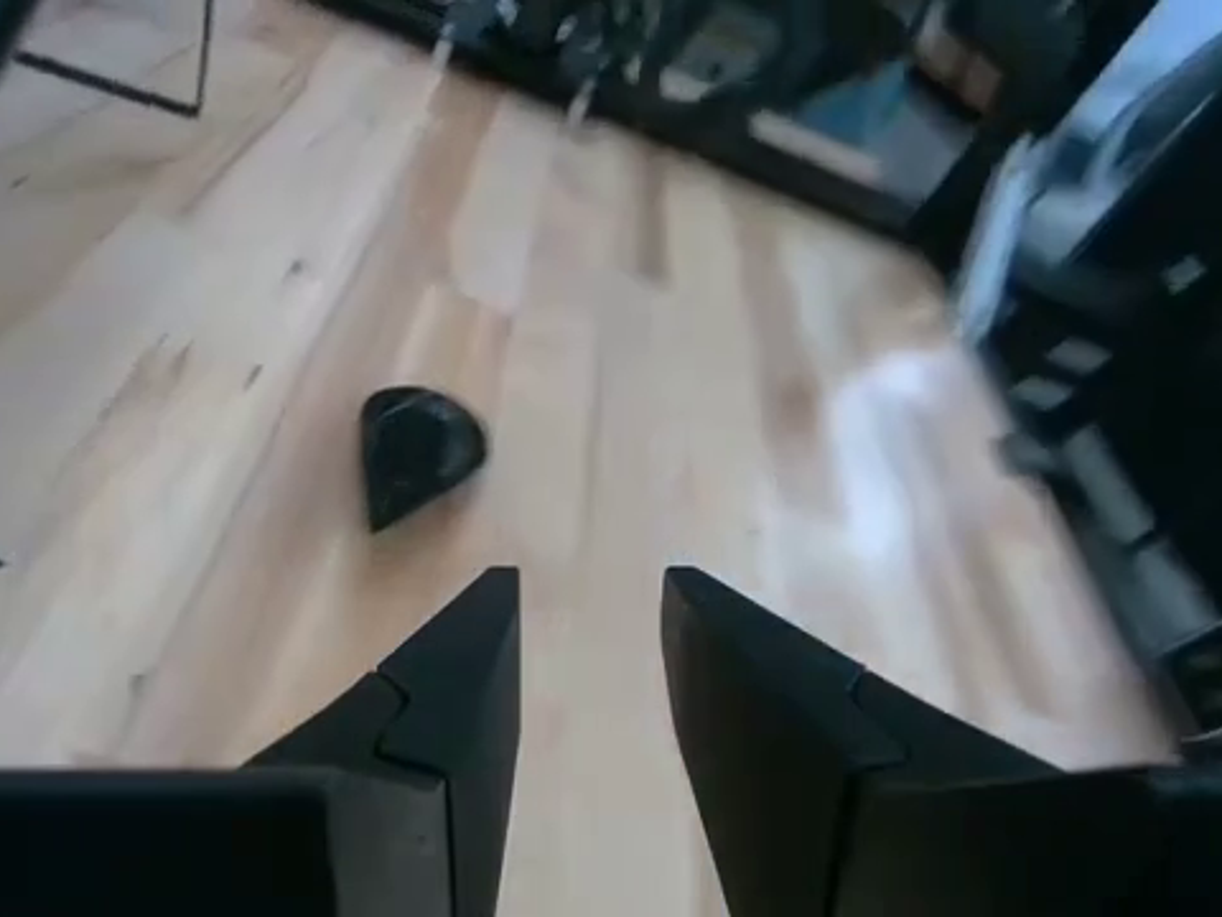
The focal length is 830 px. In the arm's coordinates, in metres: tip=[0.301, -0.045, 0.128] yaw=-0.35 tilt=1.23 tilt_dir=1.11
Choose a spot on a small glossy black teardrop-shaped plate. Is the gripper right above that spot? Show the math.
Small glossy black teardrop-shaped plate: pixel (423, 436)
Spot straight below the gripper: below the picture
Error right in the picture: about -0.013 m
Error up in the picture: about 0.164 m
Picture right, in the arm's axes = (cos(yaw), sin(yaw)) = (cos(-0.35), sin(-0.35)) = (0.939, -0.343)
Picture up, in the arm's axes = (-sin(yaw), cos(yaw)) = (0.343, 0.939)
Move = error right * picture right + error up * picture up = -0.013 * (0.939, -0.343) + 0.164 * (0.343, 0.939) = (0.044, 0.158) m
Goal = tip + move = (0.301, -0.045) + (0.044, 0.158) = (0.345, 0.113) m
Distance to move = sqrt(0.044^2 + 0.158^2) = 0.164 m
Lined up (within 0.02 m)? 0.164 >= 0.02, so no
